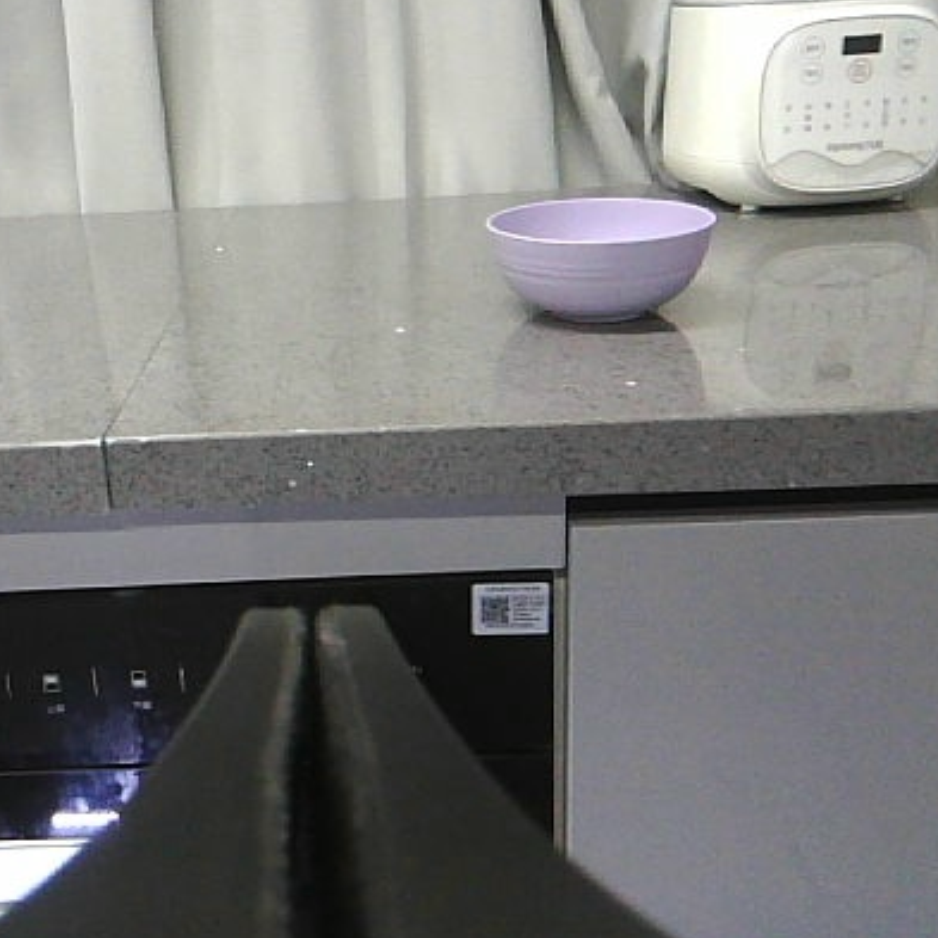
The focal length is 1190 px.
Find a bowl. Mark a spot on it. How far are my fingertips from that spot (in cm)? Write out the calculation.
Where the fingertips would meet: at (316, 697), depth ≈ 12.0 cm
Bowl: at (593, 258), depth ≈ 67.1 cm
Ahead = object depth − fingertip depth = 67.1 − 12.0 = 55.1 cm
Right of the fingertips ≈ 15.6 cm
Down from the fingertips ≈ -10.9 cm
Straight-line distance = √(ahead² + right² + down²) = √(55.1² + 15.6² + (-10.9)²) = 58.3 cm
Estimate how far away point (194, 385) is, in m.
0.66
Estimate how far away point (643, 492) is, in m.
0.59
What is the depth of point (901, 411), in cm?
56.5
